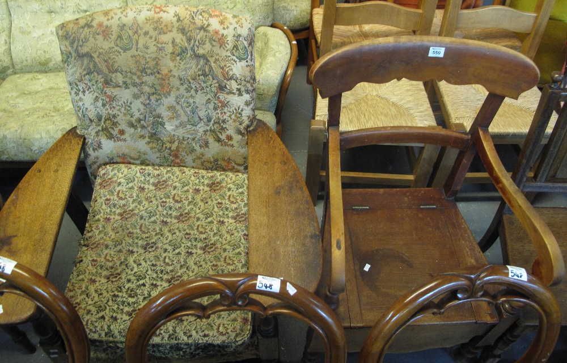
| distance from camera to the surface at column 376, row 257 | 132.5 centimetres |
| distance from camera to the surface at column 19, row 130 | 175.8 centimetres |
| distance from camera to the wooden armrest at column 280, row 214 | 121.9 centimetres |
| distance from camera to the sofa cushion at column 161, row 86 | 136.7 centimetres |
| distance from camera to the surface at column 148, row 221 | 137.6 centimetres |
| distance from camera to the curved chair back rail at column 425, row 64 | 121.7 centimetres |
